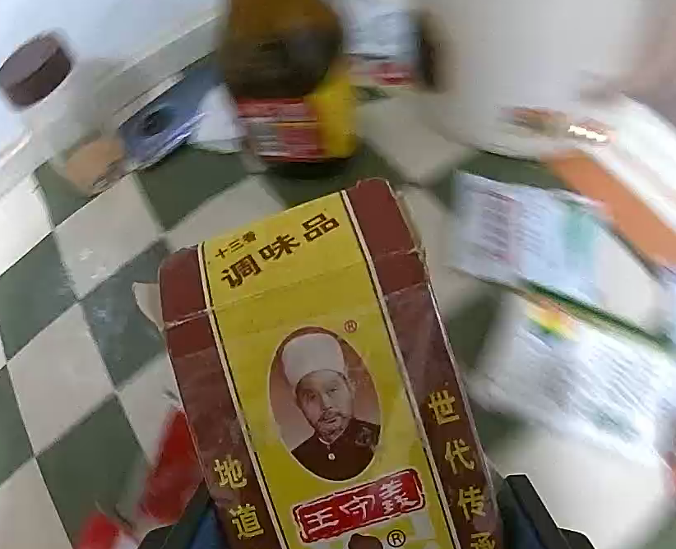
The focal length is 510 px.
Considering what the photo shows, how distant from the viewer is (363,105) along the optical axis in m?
0.282

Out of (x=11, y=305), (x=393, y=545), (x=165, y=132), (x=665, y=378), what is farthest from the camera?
(x=165, y=132)

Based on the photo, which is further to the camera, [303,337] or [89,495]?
[89,495]

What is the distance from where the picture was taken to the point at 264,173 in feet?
0.878

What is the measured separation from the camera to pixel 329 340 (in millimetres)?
98

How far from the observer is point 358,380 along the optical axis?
3.78 inches

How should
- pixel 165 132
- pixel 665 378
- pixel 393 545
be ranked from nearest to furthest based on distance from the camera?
1. pixel 393 545
2. pixel 665 378
3. pixel 165 132

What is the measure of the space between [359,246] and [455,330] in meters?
0.118

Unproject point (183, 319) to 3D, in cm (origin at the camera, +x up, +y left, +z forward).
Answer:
(-0.9, 3.2, 10.2)

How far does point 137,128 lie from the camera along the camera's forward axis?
0.304 metres

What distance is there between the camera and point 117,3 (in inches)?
12.65

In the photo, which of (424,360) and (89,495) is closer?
(424,360)

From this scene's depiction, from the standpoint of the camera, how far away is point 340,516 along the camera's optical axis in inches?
3.56

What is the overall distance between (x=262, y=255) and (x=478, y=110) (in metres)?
0.204

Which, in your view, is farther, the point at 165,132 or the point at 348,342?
the point at 165,132

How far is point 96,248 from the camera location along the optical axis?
26.1cm

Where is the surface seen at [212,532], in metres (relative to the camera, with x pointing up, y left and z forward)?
(-0.050, 0.026, 0.088)

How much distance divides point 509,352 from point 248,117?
166 millimetres

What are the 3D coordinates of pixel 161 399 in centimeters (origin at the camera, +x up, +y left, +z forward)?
(-5.4, 8.0, 21.2)

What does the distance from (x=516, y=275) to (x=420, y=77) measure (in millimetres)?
138

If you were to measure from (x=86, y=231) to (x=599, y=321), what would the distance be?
10.71 inches

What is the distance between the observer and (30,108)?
0.270 m

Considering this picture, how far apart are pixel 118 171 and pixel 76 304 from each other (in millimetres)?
90
